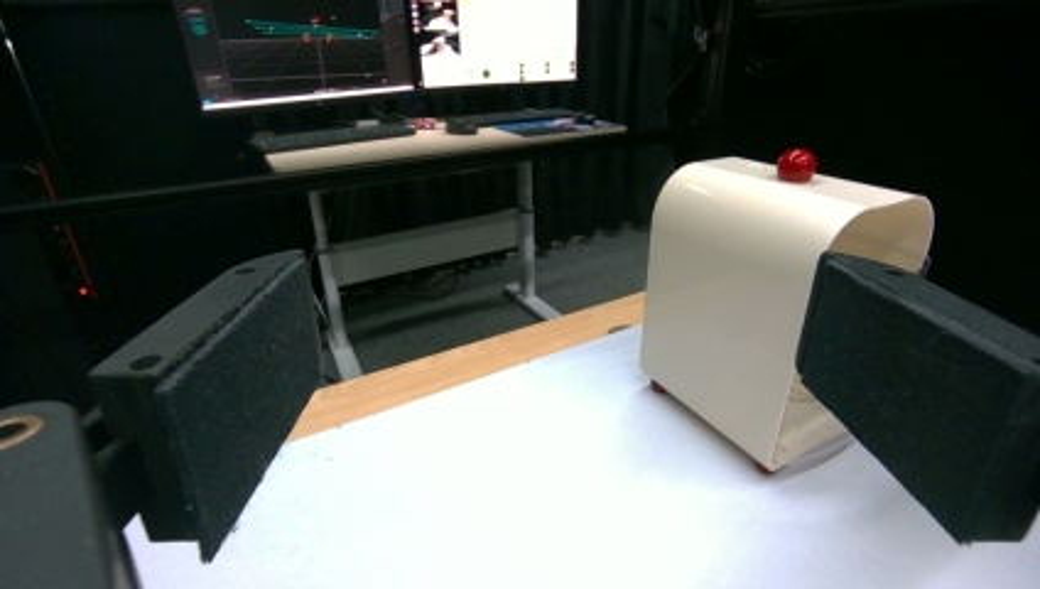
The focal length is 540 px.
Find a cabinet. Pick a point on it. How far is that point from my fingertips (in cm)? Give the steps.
Where the fingertips would meet: pixel (566, 304), depth ≈ 11.2 cm
Cabinet: pixel (746, 293), depth ≈ 37.8 cm
Ahead = object depth − fingertip depth = 37.8 − 11.2 = 26.6 cm
Right of the fingertips ≈ 15.2 cm
Down from the fingertips ≈ -0.3 cm
Distance = √(ahead² + right² + down²) = √(26.6² + 15.2² + (-0.3)²) = 30.6 cm
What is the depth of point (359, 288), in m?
2.254
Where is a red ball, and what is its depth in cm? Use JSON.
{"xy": [798, 165], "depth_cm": 37.2}
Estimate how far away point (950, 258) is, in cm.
85.4
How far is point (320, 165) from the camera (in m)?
1.227
